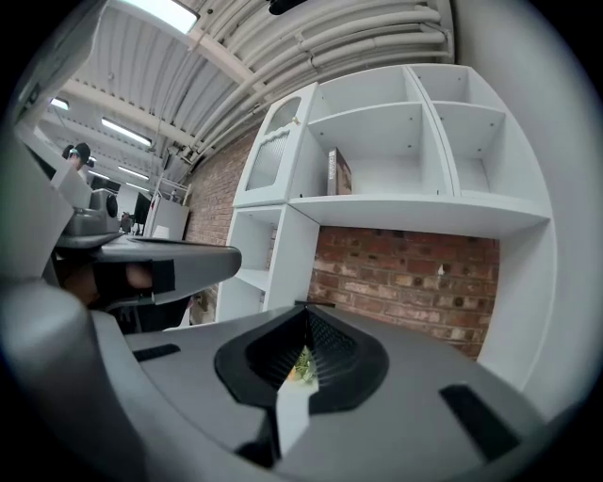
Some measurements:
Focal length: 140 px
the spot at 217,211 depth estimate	1.437 meters.
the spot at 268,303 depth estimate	0.368 meters.
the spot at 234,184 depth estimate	1.337 meters.
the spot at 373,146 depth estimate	0.469 meters.
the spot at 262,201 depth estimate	0.442 meters.
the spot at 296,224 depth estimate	0.447 meters.
